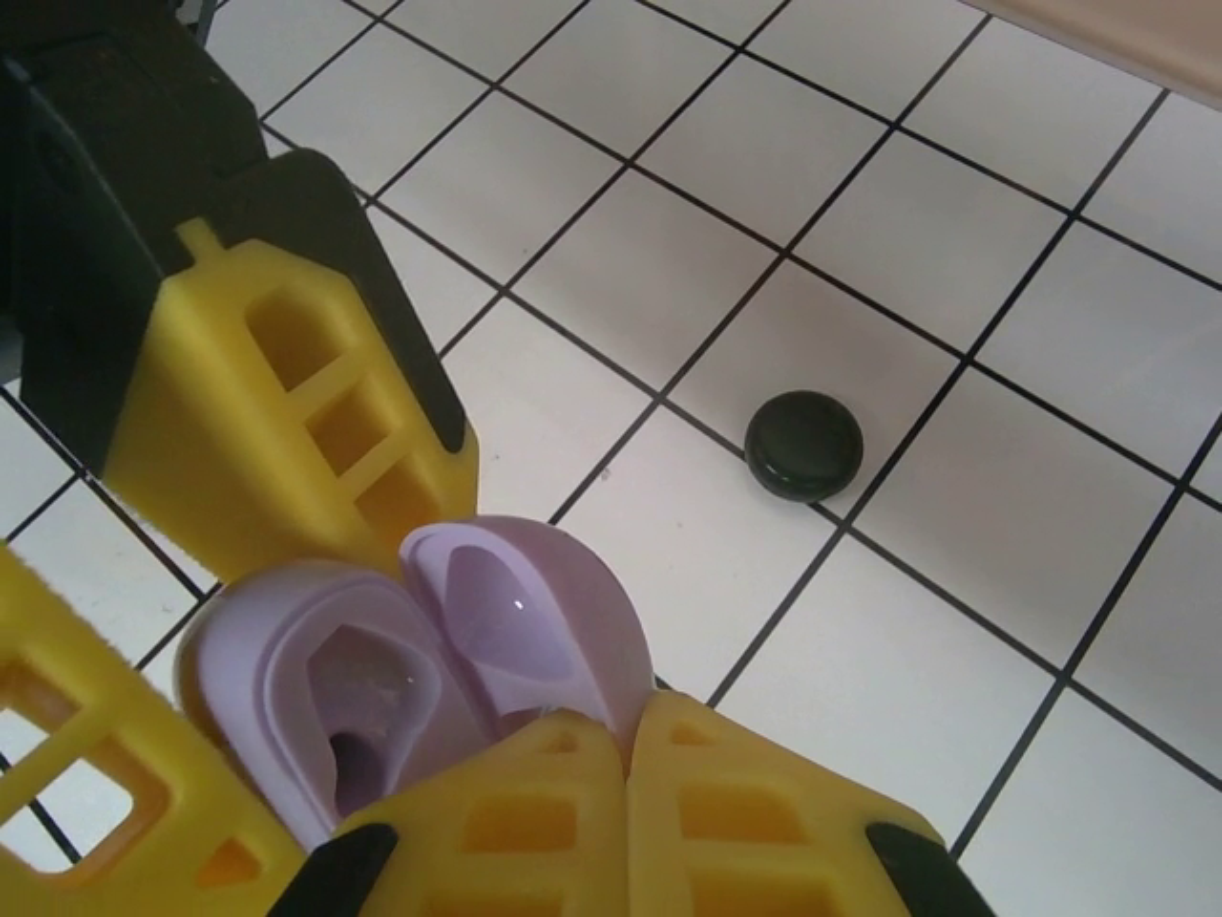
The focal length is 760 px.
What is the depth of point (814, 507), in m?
0.324
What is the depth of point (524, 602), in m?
0.082
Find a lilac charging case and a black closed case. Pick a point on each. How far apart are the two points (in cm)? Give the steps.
Lilac charging case: pixel (317, 698), depth: about 8.1 cm
Black closed case: pixel (802, 442), depth: about 31.6 cm
Gap across the image: about 11.7 cm
Depth gap = 31.6 - 8.1 = 23.5 cm
Total distance = sqrt(gap across the image^2 + depth gap^2) = sqrt(11.7^2 + 23.5^2) = 26.3 cm
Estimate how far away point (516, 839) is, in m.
0.071
